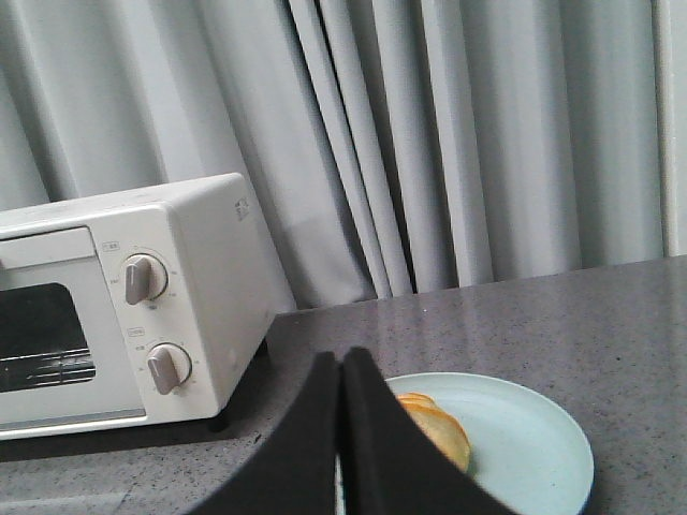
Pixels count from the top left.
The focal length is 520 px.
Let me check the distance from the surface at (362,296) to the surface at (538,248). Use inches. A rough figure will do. 10 in.
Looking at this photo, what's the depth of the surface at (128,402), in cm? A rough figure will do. 44 cm.
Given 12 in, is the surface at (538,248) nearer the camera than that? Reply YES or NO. NO.
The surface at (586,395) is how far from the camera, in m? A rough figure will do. 0.41 m.
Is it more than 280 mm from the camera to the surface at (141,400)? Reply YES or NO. YES.
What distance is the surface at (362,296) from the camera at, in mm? 746 mm.
